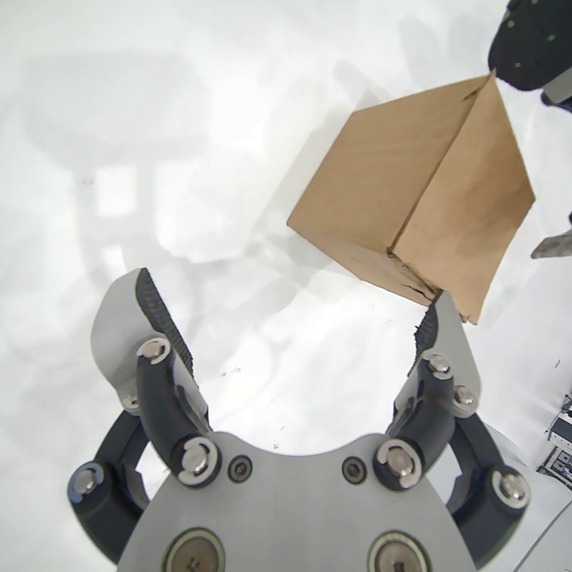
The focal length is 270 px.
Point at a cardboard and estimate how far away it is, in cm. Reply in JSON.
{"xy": [419, 198], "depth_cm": 9.5}
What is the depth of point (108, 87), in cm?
10.3
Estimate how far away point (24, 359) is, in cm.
11.8
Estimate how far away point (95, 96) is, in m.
0.10
